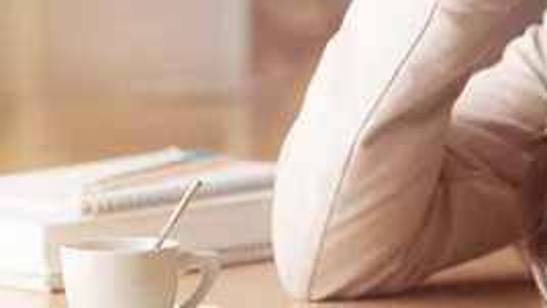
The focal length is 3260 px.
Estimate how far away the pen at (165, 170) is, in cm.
203.9
